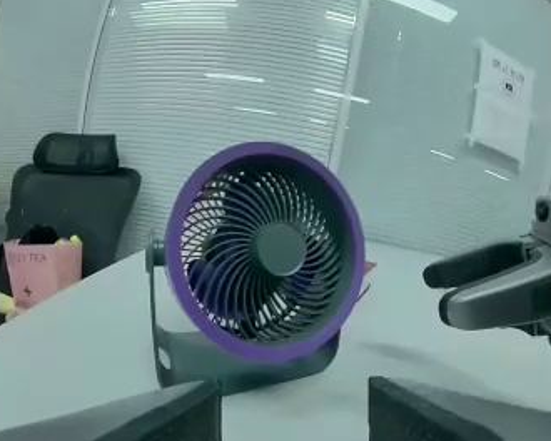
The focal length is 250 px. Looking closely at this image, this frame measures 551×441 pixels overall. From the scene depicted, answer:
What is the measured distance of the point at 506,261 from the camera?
17.0 centimetres

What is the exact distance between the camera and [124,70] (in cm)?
96.8

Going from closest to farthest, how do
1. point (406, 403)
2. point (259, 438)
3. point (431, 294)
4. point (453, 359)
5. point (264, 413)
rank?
1. point (406, 403)
2. point (259, 438)
3. point (264, 413)
4. point (453, 359)
5. point (431, 294)

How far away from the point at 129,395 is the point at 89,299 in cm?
18.0

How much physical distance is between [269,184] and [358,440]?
21.1cm

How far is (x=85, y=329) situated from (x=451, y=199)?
1.21 metres

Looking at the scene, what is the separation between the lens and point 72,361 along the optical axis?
17.8 centimetres

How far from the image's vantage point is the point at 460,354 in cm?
26.0

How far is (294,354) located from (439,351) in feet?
0.82

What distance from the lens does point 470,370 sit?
0.23 m

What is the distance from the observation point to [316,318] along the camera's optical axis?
7.28 inches

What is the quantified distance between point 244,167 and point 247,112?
2.830ft

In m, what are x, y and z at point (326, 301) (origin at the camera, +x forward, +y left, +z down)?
(0.192, -0.041, 0.065)

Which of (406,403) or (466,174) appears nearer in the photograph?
(406,403)

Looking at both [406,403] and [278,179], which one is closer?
[406,403]

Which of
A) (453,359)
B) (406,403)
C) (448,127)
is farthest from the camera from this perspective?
(448,127)

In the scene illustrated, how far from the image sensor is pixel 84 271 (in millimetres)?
754

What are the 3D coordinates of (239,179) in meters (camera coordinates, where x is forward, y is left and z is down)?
(0.183, 0.026, -0.029)

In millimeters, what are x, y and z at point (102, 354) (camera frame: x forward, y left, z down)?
(197, 169, 121)

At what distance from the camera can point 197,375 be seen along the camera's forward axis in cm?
17.6

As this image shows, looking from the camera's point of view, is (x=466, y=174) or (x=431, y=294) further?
(x=466, y=174)

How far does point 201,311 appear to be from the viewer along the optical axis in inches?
5.46
